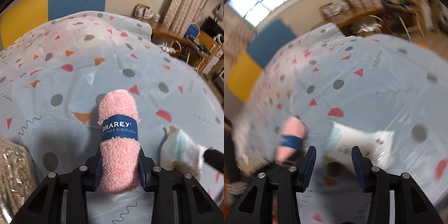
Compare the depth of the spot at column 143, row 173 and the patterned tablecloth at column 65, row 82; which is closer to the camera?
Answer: The nearer one is the spot at column 143, row 173.
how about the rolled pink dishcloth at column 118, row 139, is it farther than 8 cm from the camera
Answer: yes
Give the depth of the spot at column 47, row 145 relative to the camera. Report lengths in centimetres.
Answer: 14.7 cm or so.
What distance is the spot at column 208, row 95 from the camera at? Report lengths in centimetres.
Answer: 27.1 cm, roughly.
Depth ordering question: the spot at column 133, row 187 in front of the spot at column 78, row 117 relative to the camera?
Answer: yes
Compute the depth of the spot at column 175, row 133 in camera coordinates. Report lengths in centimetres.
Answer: It's 15.3 cm away.
